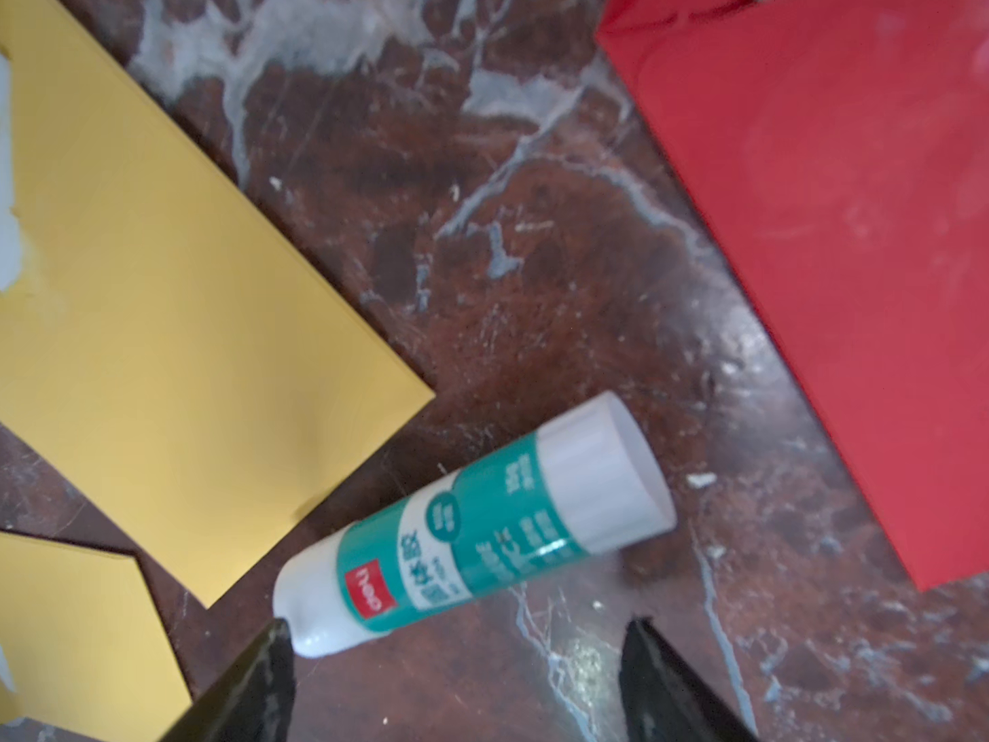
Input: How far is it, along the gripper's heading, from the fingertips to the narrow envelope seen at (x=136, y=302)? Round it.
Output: Estimated 0.04 m.
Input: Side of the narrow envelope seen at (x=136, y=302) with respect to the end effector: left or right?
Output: I'd say left.
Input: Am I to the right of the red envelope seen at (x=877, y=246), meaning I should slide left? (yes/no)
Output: no
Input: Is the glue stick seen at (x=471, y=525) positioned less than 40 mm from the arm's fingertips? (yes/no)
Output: yes
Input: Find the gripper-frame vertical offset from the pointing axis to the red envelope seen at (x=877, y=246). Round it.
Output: You'd move 0.07 m up.
